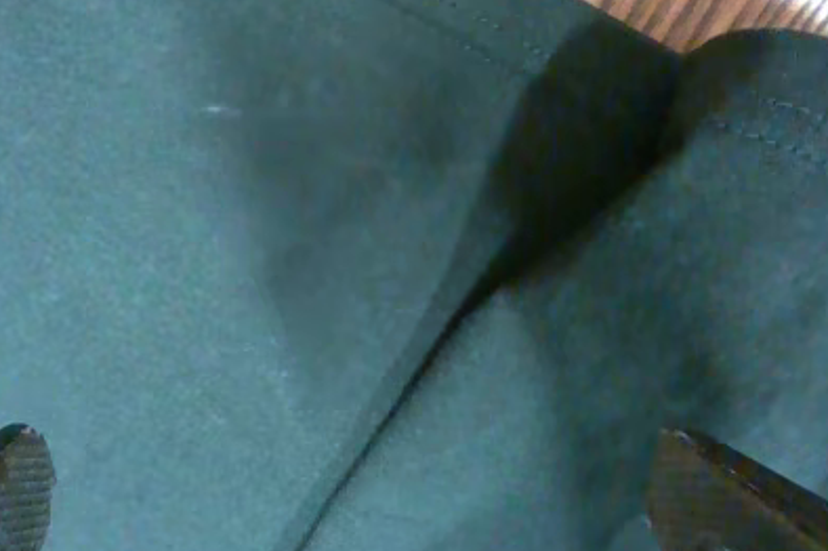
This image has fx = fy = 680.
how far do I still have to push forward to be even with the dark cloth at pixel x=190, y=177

About 0.079 meters along the axis.

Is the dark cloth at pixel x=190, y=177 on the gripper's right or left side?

Left, I think.

